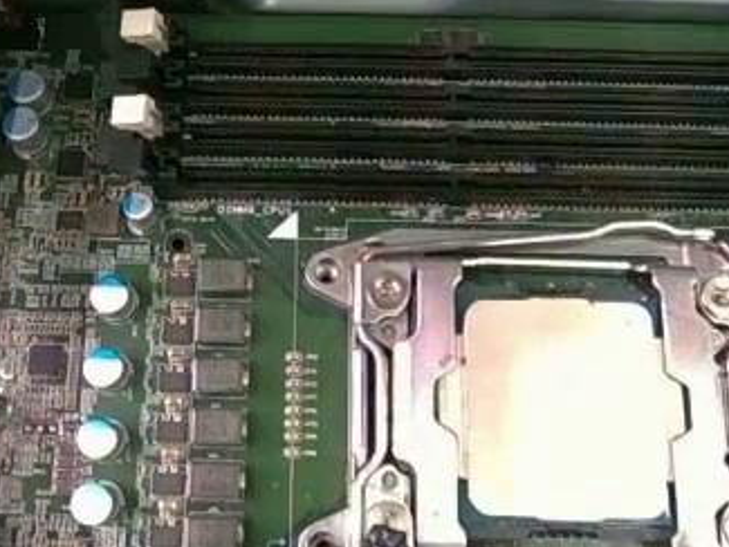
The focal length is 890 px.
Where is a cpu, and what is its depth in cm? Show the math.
Location: (568, 406)
Edge pixels: (460, 409), (683, 409)
Size in the image = 683 − 460 = 223 px
Real size ≈ 4.5 cm
Depth = focal length × real size ÷ size in the image = 890 × 4.5 ÷ 223 = 18.0 cm
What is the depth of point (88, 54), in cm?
21.0
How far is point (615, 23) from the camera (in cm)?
21.0
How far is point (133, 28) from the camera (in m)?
0.191
